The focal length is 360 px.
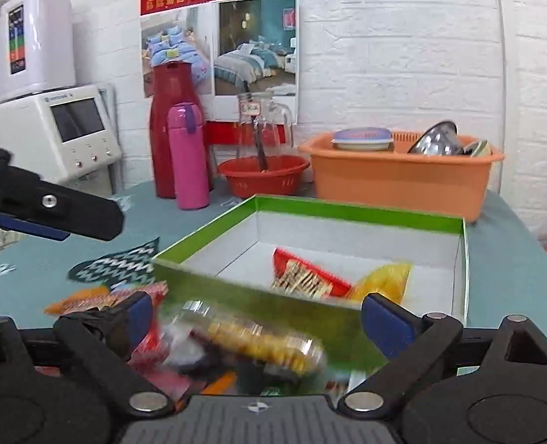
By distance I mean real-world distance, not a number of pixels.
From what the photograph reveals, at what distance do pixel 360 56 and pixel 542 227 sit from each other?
52.5 cm

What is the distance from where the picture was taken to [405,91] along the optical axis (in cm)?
63.7

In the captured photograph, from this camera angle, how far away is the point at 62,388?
5.4 centimetres

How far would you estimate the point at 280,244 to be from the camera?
1.539 ft

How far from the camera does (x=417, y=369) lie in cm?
6.8

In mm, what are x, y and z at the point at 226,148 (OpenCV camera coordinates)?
(-102, -160, 786)

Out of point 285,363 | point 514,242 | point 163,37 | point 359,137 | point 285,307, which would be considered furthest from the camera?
point 163,37

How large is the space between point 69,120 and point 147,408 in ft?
2.720

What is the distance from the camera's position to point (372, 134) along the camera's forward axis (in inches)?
22.11

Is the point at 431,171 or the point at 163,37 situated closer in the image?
the point at 431,171

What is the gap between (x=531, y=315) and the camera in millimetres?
283

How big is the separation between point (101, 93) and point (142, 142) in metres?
0.174

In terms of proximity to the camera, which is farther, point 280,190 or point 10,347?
point 280,190

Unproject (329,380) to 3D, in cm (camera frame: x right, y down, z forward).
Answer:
(4.0, 11.1, 24.0)

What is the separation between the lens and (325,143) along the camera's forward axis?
0.598 meters

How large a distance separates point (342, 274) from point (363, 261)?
3.6 centimetres

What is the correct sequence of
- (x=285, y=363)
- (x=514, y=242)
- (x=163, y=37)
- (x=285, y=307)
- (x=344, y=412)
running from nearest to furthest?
(x=344, y=412)
(x=285, y=363)
(x=285, y=307)
(x=514, y=242)
(x=163, y=37)

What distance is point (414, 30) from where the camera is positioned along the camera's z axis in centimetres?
58.7

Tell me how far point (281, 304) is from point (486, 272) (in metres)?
0.261

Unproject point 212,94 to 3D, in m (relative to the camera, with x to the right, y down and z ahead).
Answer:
(-0.126, -0.264, 0.728)

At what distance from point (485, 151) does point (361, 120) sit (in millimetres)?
284

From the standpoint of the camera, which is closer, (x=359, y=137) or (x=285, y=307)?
(x=285, y=307)

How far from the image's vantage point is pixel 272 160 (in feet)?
2.244
